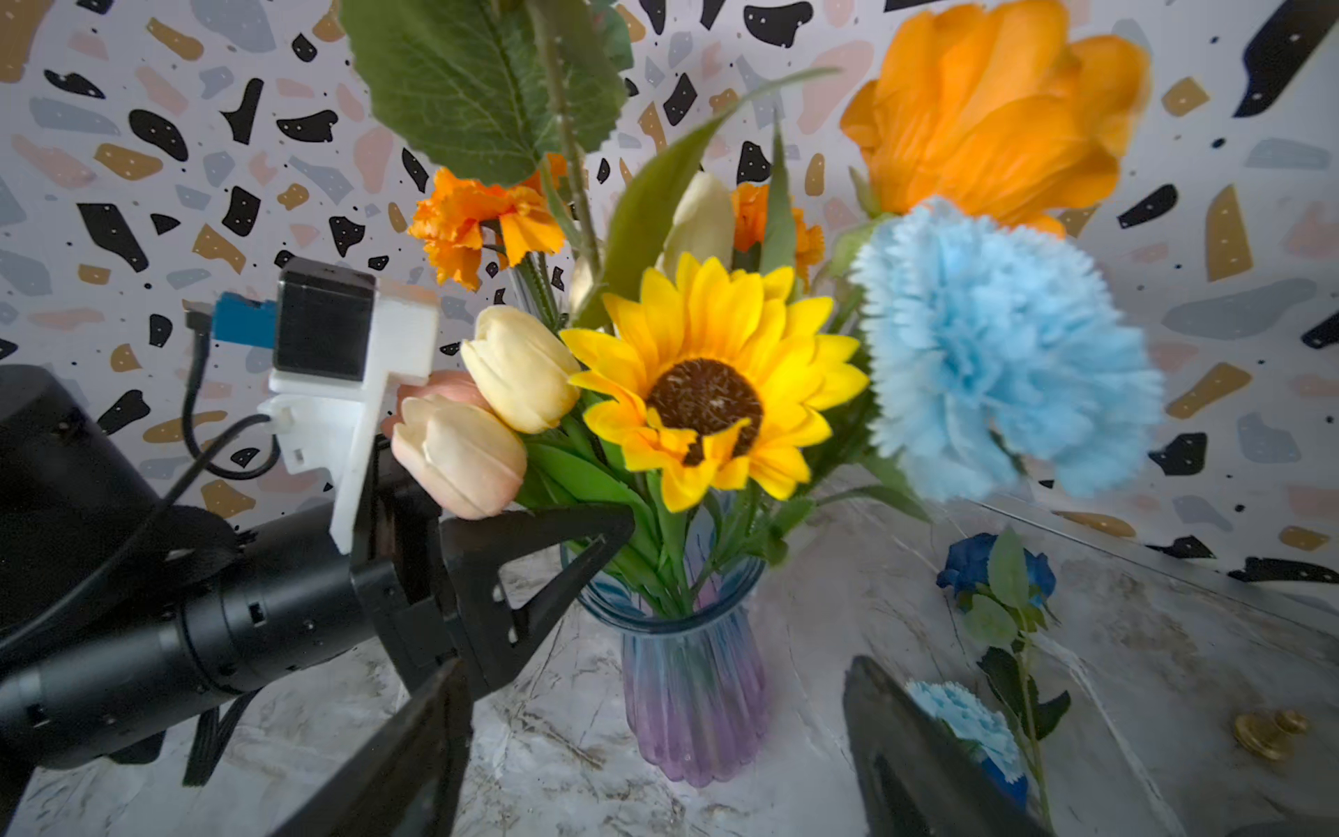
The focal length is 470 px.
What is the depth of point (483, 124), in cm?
13.2
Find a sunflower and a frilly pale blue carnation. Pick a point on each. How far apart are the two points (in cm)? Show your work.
Sunflower: at (718, 370), depth ≈ 13.7 cm
Frilly pale blue carnation: at (1001, 347), depth ≈ 8.8 cm
Difference across the image ≈ 4.7 cm
Depth difference = 13.7 − 8.8 = 4.9 cm
Straight-line distance = √(difference across the image² + depth difference²) = √(4.7² + 4.9²) = 6.8 cm
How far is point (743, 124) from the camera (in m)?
0.450
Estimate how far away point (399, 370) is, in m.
0.161
